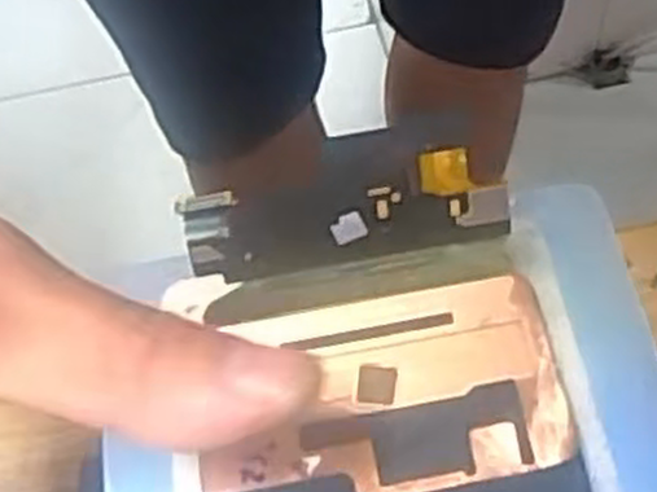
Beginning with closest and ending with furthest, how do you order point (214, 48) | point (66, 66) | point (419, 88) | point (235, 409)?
point (235, 409), point (214, 48), point (419, 88), point (66, 66)

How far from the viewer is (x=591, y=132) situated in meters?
1.31

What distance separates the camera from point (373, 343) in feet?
0.67

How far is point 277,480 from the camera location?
192mm

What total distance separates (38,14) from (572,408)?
4.806ft

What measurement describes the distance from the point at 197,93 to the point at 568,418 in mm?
570

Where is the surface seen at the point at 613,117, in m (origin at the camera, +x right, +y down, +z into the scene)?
(0.368, -0.166, 1.306)

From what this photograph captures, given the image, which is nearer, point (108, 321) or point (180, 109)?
point (108, 321)

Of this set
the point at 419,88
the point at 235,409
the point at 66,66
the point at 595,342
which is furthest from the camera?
the point at 66,66

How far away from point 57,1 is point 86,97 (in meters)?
0.29

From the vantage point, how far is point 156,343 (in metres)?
0.18

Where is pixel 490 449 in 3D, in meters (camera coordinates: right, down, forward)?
(0.030, 0.037, 0.190)

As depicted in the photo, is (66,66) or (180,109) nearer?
(180,109)

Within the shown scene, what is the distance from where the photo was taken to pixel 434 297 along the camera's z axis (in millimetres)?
207

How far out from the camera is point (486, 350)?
0.20m

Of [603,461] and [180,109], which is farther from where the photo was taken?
[180,109]

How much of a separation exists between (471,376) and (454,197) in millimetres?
34

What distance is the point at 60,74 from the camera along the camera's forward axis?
1.52 meters

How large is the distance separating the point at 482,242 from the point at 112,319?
0.07m

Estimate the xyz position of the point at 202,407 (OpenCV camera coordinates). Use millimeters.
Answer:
(-21, 27, 174)

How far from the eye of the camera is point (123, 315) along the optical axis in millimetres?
180

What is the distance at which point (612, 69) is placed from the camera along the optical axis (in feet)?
4.14

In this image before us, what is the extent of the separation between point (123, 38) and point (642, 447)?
0.55 m
